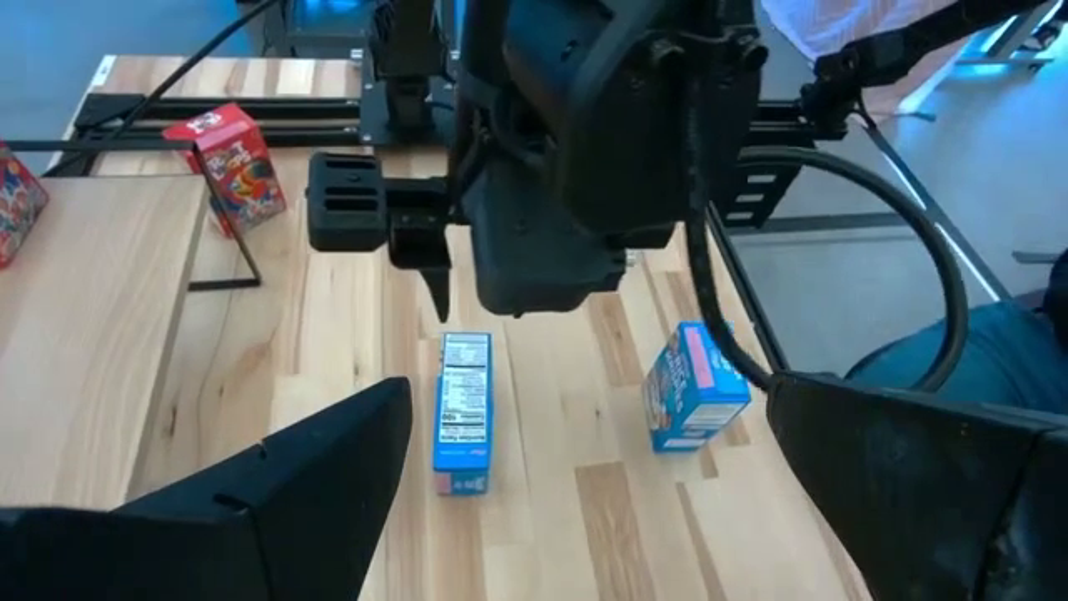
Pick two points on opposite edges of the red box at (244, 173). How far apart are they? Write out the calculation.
Physical size ≈ 12.3 cm
Edges: (199, 116), (275, 212)
Size in the image = √((275 - 199)² + (212 - 116)²) = 122 px
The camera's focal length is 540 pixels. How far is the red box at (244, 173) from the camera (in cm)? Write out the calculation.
Depth = focal length · physical size / size in the image = 540 · 12.3 / 122 = 54.4 cm
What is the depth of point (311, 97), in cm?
71.2
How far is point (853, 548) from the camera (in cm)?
8.4
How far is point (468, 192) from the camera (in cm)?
24.2
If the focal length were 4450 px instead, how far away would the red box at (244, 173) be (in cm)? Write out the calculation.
Depth = focal length · physical size / size in the image = 4450 · 12.3 / 122 = 448.6 cm
